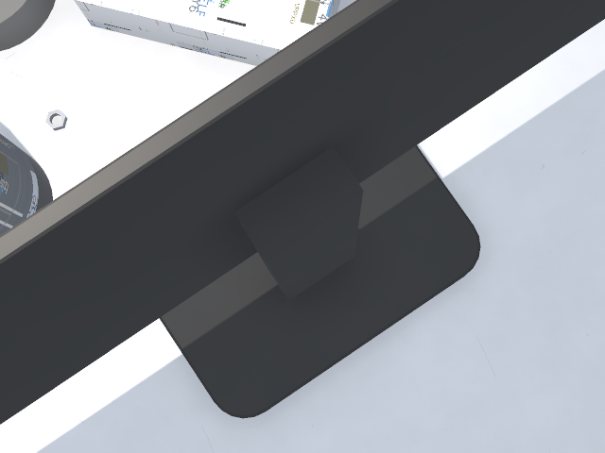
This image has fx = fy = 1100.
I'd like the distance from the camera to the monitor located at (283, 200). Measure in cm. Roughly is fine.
51
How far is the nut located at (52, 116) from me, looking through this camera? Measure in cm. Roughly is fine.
80
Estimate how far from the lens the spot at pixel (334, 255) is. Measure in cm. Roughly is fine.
68
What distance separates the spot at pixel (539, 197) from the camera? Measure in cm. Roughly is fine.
79
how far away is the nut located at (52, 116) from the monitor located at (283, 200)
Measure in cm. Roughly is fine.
35
